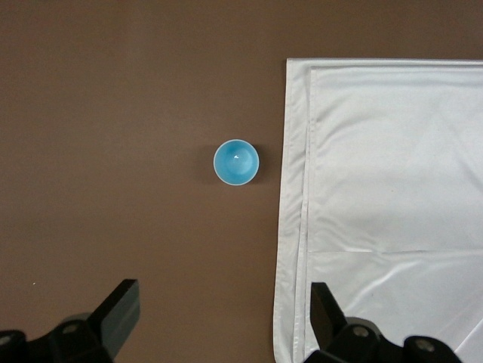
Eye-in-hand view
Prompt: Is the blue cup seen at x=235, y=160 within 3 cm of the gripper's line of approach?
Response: nope

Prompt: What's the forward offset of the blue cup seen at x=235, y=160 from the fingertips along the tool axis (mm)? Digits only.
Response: 412

